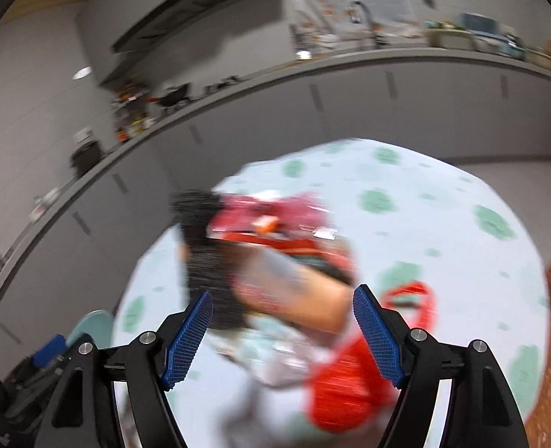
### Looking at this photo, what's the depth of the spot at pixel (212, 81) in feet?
~5.4 ft

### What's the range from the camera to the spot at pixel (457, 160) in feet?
~3.7 ft

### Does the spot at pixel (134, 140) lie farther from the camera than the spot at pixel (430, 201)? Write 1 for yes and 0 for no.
1

